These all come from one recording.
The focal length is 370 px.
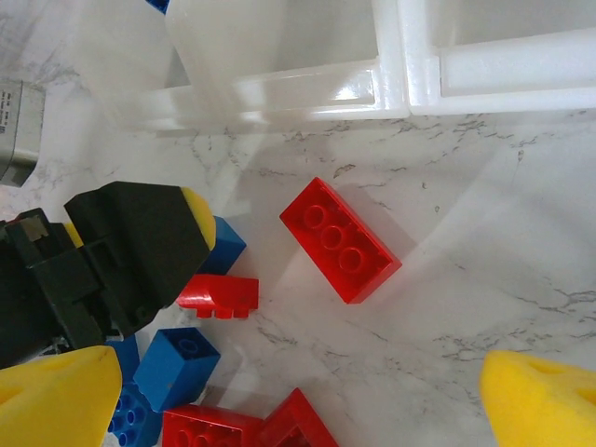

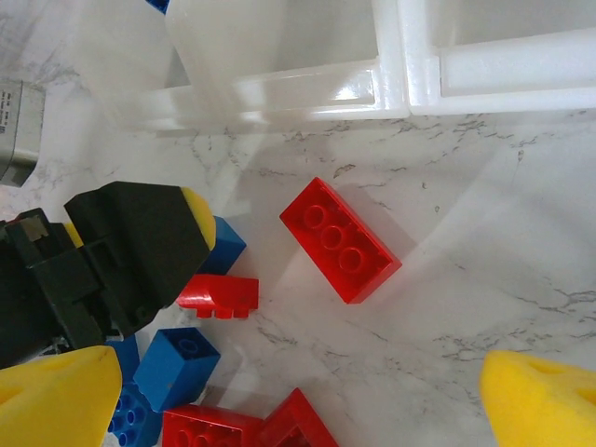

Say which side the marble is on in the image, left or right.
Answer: right
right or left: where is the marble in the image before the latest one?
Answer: right
